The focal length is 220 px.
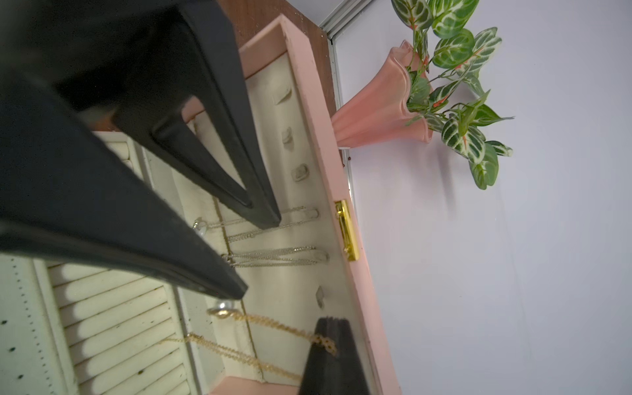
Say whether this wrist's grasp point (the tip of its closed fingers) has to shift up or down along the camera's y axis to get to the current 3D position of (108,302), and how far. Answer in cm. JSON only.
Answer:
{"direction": "down", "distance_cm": 2.6}

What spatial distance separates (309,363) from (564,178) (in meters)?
0.418

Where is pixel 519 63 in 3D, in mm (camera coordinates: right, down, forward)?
(313, -199, 349)

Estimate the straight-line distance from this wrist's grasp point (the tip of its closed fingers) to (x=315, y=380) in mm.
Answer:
30

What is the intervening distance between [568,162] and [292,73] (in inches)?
15.73

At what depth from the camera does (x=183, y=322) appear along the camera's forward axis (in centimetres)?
19.8

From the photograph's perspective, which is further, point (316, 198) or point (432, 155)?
point (432, 155)

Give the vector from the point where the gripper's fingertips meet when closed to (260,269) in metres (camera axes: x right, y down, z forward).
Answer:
(-0.045, -0.001, 0.068)

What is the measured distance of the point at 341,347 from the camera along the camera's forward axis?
0.254 ft

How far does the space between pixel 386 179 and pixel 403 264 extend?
0.162 m

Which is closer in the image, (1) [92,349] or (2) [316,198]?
(2) [316,198]

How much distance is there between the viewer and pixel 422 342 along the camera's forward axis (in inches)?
16.36

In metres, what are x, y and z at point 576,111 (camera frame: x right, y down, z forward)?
(0.352, -0.111, 0.304)

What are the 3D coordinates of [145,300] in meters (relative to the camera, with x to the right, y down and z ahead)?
(-0.151, 0.082, 0.189)

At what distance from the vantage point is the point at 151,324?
0.621 ft

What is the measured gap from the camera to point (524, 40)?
0.347 meters

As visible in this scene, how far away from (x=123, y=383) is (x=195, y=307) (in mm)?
64

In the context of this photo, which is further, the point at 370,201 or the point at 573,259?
the point at 370,201

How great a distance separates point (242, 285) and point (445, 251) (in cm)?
39.8

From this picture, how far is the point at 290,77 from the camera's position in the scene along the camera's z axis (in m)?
0.125

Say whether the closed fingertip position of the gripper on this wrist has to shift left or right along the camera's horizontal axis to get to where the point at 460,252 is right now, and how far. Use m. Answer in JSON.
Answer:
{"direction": "right", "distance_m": 0.236}

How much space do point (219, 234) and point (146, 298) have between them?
0.283 feet

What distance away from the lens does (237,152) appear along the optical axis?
0.090 meters

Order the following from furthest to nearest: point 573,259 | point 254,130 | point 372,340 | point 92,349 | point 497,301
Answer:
point 497,301
point 573,259
point 92,349
point 372,340
point 254,130

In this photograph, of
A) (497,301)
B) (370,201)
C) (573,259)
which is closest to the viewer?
(573,259)

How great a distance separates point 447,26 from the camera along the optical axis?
1.002 feet

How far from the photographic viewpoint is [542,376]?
0.313 meters
